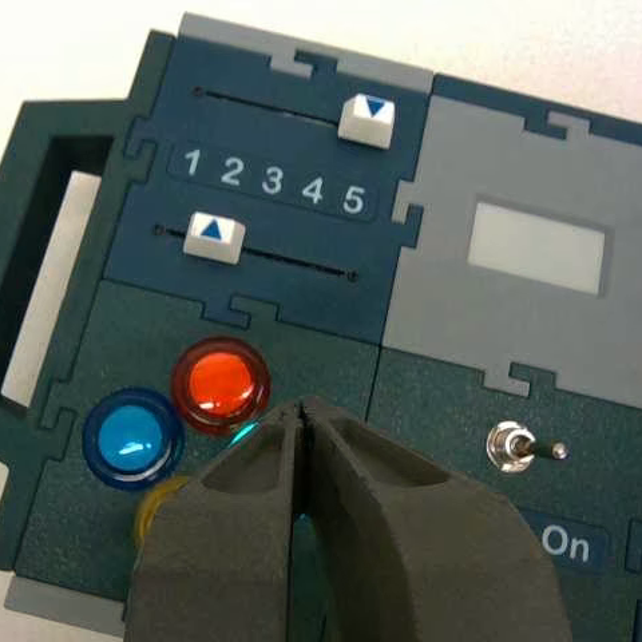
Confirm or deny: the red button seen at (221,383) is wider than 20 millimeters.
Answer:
yep
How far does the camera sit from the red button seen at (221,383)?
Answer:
about 188 millimeters
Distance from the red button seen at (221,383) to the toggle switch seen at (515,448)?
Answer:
about 99 millimeters
